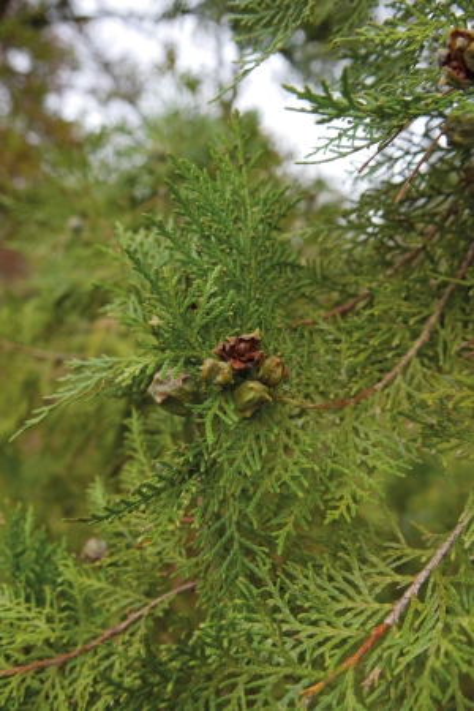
Judging by eye, the cone cluster at (225,373) is 0.309 meters from the camera.
Along its longest axis, the cone cluster at (225,373) measures 0.045 meters.
Judging by eye, the reddish-brown cone scale at (240,351) is 0.313 meters from the camera.
